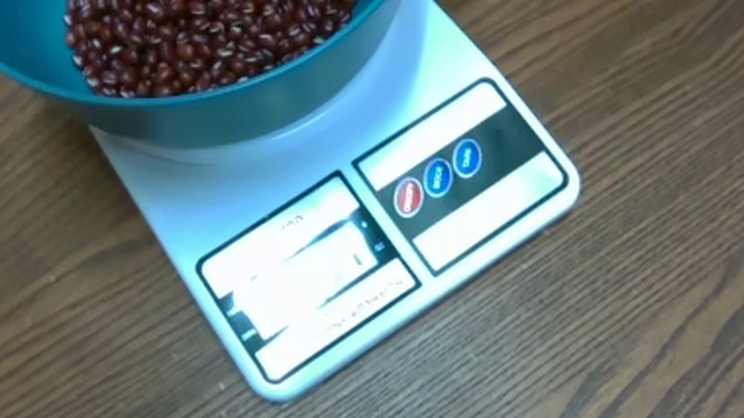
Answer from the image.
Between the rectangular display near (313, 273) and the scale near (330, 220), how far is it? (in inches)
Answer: The distance is about 0.9in.
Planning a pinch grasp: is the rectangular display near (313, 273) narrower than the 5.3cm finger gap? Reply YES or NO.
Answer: NO
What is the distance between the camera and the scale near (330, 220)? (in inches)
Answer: I'd say 9.8in.
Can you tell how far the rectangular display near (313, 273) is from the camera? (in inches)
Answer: It's roughly 9.6in from the lens.
